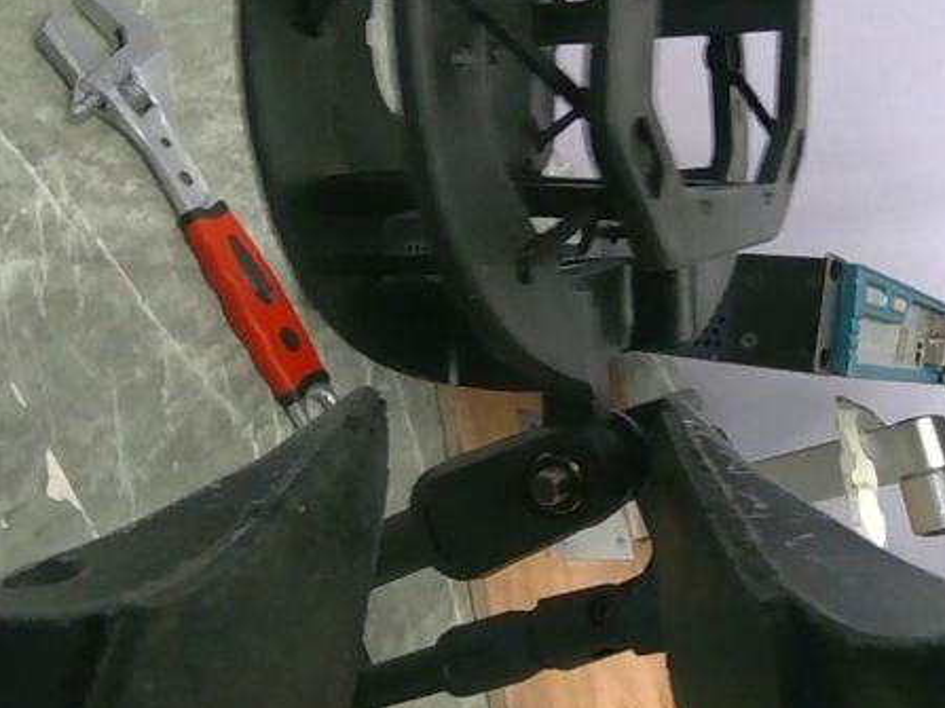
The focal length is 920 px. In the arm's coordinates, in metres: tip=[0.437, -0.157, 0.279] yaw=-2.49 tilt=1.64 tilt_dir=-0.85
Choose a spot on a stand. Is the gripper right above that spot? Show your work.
Stand: pixel (535, 480)
Going straight down, the gripper lands at: (516, 408)
Gap right in the picture ≈ 0.010 m
Gap up in the picture ≈ -0.007 m
Picture right, in the arm's axes = (cos(yaw), sin(yaw)) = (cos(-2.49), sin(-2.49)) = (-0.795, -0.606)
Picture up, in the arm's axes = (-sin(yaw), cos(yaw)) = (0.606, -0.795)
Move = gap right * picture right + gap up * picture up = 0.010 * (-0.795, -0.606) + (-0.007) * (0.606, -0.795) = (-0.012, 0.000) m
Target = tip + move = (0.437, -0.157) + (-0.012, 0.000) = (0.425, -0.157) m
Length of the move = sqrt((-0.012)^2 + 0.000^2) = 0.012 m
Lined up (within 0.02 m)? 0.012 < 0.02, so yes
